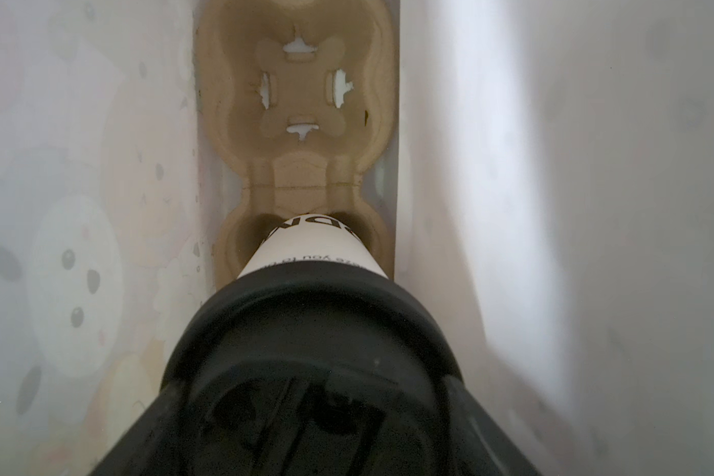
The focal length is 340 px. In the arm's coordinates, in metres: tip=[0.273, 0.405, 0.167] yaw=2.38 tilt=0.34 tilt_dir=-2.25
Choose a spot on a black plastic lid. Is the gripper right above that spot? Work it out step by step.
Black plastic lid: at (310, 320)
Where the gripper would land: (310, 395)
Error right in the picture ≈ 0.001 m
Error up in the picture ≈ 0.024 m
Picture right, in the arm's axes = (cos(yaw), sin(yaw)) = (cos(2.38), sin(2.38)) = (-0.724, 0.690)
Picture up, in the arm's axes = (-sin(yaw), cos(yaw)) = (-0.690, -0.724)
Move = error right · picture right + error up · picture up = 0.001 · (-0.724, 0.690) + 0.024 · (-0.690, -0.724) = (-0.017, -0.017) m
Target = tip + move = (0.273, 0.405) + (-0.017, -0.017) = (0.256, 0.388) m
Length of the move = √((-0.017)² + (-0.017)²) = 0.024 m
Lined up (within 0.02 m)? 0.024 ≥ 0.02, so no
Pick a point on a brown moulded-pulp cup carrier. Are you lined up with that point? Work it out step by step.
Brown moulded-pulp cup carrier: at (297, 77)
Where the gripper would land: (310, 395)
Error right in the picture ≈ -0.010 m
Error up in the picture ≈ 0.100 m
Picture right, in the arm's axes = (cos(yaw), sin(yaw)) = (cos(2.38), sin(2.38)) = (-0.724, 0.690)
Picture up, in the arm's axes = (-sin(yaw), cos(yaw)) = (-0.690, -0.724)
Move = error right · picture right + error up · picture up = -0.010 · (-0.724, 0.690) + 0.100 · (-0.690, -0.724) = (-0.062, -0.079) m
Target = tip + move = (0.273, 0.405) + (-0.062, -0.079) = (0.211, 0.326) m
Length of the move = √((-0.062)² + (-0.079)²) = 0.100 m
Lined up (within 0.02 m)? 0.100 ≥ 0.02, so no
